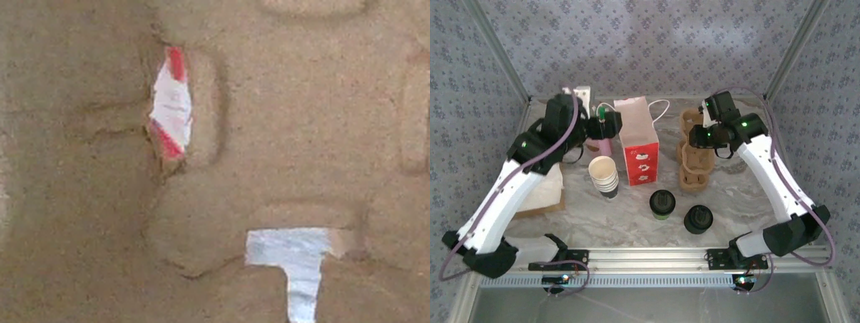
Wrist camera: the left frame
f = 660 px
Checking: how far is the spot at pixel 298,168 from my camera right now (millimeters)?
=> Looks like 108 mm.
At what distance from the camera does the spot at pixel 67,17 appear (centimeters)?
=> Roughly 9.1 cm.
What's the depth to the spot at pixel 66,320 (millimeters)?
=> It's roughly 93 mm from the lens.
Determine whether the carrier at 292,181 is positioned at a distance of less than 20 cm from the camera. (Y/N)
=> Y
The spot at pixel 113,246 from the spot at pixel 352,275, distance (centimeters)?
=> The distance is about 3.7 cm.
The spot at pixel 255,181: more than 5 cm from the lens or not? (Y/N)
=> Y
